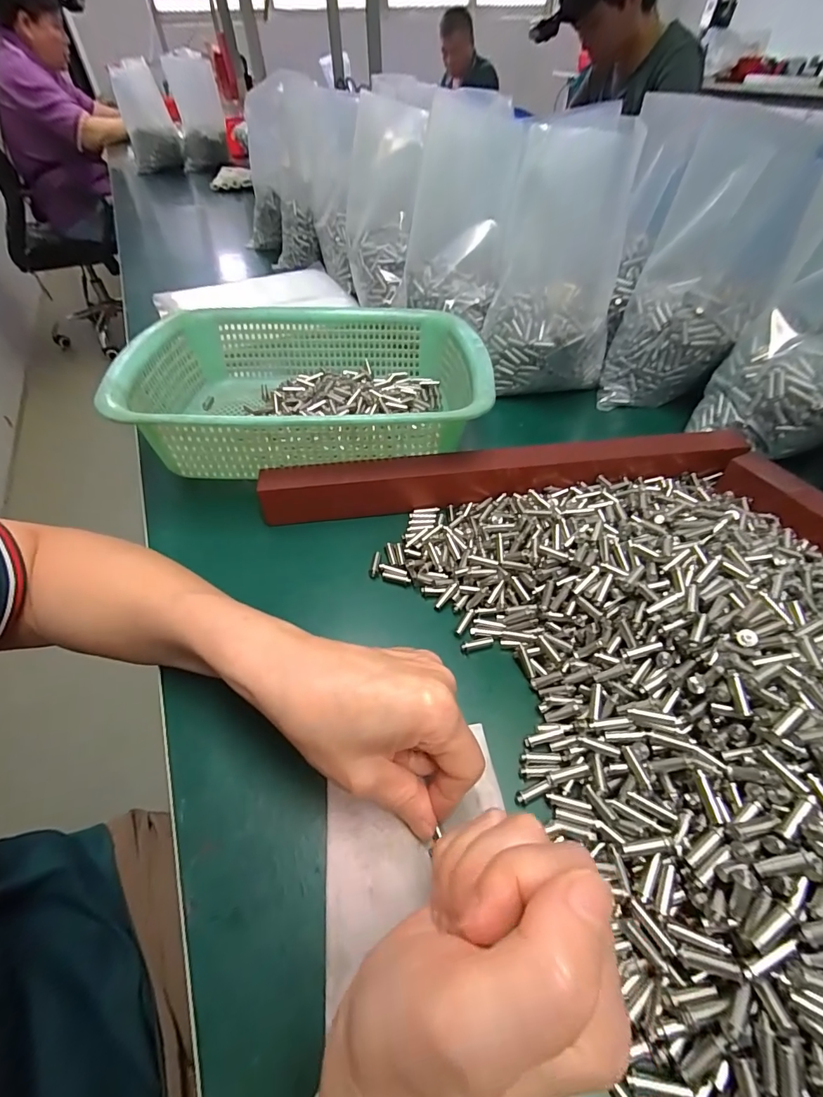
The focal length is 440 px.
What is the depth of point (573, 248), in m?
0.377
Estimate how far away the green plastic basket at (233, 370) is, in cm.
39.9
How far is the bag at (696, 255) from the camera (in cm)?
41.0
